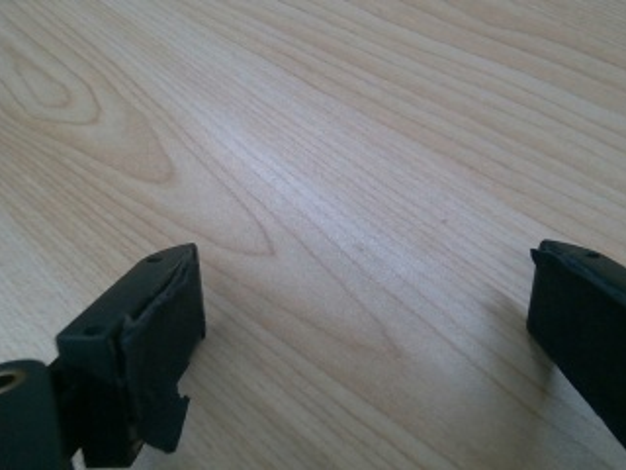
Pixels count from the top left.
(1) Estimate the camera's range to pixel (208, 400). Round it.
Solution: ~10 centimetres
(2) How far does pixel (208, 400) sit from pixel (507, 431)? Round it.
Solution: ~7 centimetres
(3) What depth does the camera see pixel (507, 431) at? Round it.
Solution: ~9 centimetres
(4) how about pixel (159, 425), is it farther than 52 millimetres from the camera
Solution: Yep
